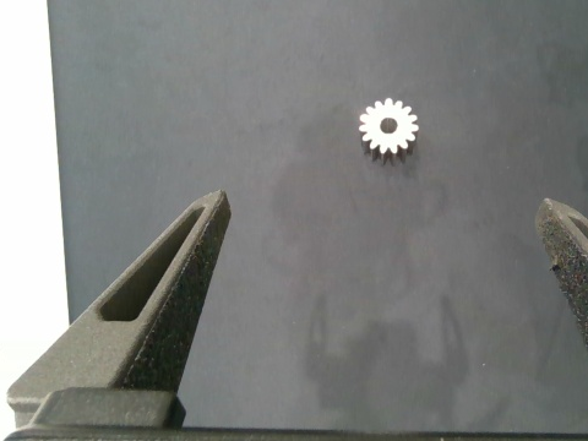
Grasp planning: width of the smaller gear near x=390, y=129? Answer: Somewhere near 5 cm.
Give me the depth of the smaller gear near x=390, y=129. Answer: It's about 36 cm away.
